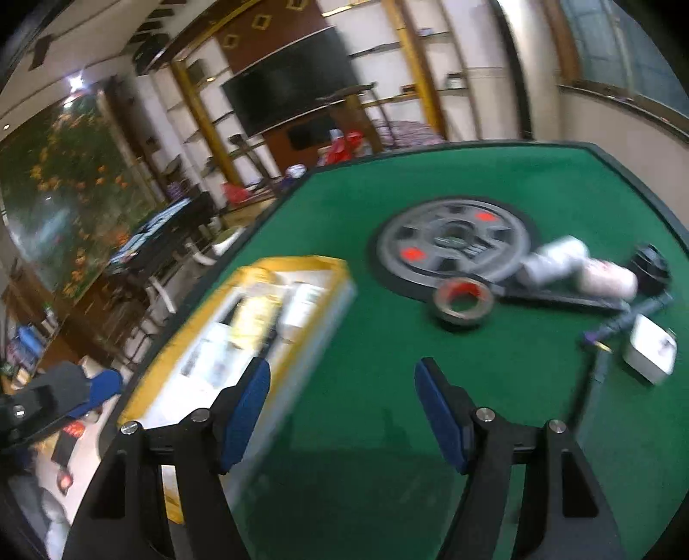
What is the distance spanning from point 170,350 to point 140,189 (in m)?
3.28

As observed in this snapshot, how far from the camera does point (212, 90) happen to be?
1.90 metres

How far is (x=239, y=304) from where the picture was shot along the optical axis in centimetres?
34.0

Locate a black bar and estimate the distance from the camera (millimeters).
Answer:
(559, 297), 181 millimeters

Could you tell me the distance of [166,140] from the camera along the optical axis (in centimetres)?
240.0

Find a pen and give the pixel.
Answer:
(625, 322)

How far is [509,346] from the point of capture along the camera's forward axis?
188 millimetres

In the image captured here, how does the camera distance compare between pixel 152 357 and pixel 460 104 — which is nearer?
pixel 152 357

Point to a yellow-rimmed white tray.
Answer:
(331, 262)

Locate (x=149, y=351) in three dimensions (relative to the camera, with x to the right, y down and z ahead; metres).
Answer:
(-0.336, 0.106, 0.358)

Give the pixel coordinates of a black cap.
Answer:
(650, 261)

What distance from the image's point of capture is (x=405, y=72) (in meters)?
1.52

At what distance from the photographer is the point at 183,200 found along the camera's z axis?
1.71 metres

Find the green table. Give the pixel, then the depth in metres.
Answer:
(387, 344), 0.237 metres

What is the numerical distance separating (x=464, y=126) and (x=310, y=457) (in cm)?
232.4

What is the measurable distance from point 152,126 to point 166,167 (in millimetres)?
669

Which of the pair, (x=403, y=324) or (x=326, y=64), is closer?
(x=403, y=324)

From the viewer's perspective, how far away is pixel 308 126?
6.736 feet

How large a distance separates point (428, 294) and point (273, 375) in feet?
0.55

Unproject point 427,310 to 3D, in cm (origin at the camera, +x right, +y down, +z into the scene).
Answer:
(8.2, 2.0, 24.8)

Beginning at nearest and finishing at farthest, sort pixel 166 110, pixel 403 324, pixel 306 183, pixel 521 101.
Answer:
pixel 403 324 < pixel 306 183 < pixel 521 101 < pixel 166 110

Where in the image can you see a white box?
(650, 348)

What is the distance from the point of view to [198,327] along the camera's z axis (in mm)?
315
